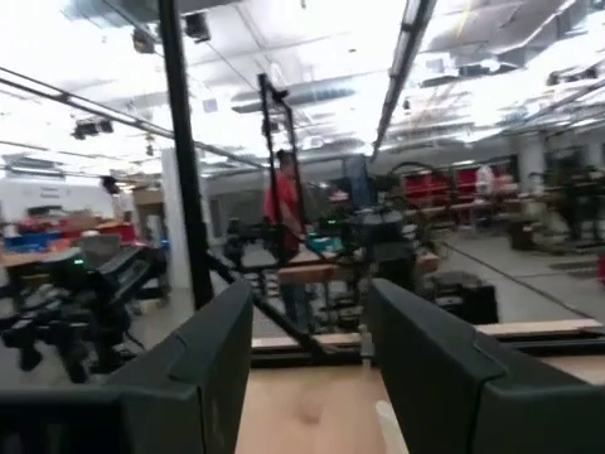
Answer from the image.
Input: Quick one: the point at (x=412, y=266) nearer the lens than the point at (x=342, y=167)?
Output: Yep
Input: Tell me how much more distant the point at (x=427, y=194) is than the point at (x=453, y=332). In feet, please.
Output: 18.7
Input: What is the distance between the camera and the point at (x=19, y=146) (feet)?
Output: 16.0
Input: What's the spatial distance between the point at (x=453, y=332) and the point at (x=19, y=146) (feet)?
Output: 19.9
Input: What depth does the camera see the point at (x=106, y=85) at (feet)?
Output: 14.8
Input: If I'm looking through this camera, how far away is the point at (x=569, y=207) (feet)?
Output: 18.3
